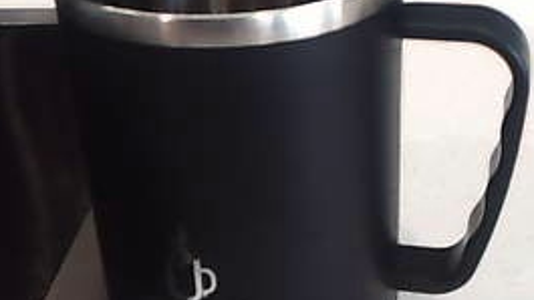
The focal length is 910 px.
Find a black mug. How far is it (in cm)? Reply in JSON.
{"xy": [232, 41], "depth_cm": 18.2}
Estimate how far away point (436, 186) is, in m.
0.337
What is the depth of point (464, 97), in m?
0.401
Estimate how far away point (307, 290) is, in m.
0.219
